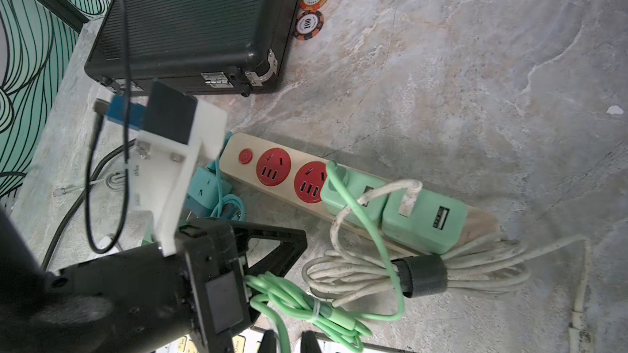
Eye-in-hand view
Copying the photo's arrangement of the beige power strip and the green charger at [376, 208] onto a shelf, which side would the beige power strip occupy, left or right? left
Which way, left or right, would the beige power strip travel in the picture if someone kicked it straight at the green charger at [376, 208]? right
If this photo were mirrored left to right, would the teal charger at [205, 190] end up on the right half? yes
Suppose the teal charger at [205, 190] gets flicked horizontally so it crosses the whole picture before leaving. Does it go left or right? right
